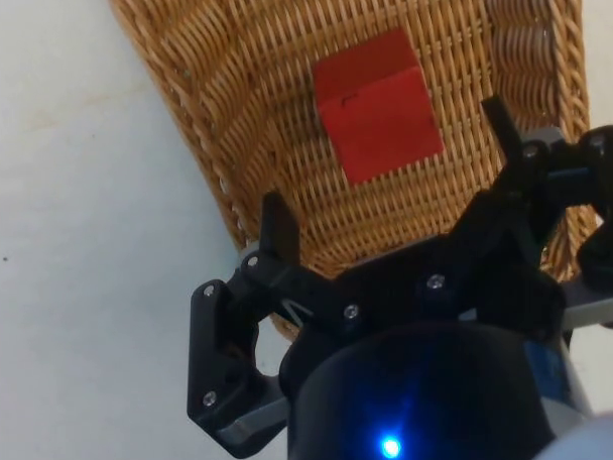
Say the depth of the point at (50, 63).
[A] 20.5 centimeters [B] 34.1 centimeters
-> [B]
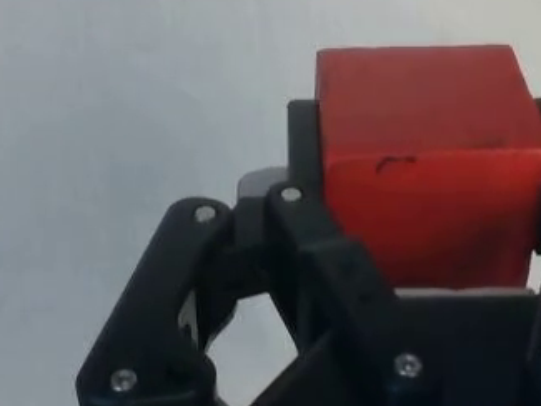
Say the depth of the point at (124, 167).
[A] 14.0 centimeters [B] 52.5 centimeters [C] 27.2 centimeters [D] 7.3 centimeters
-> [B]
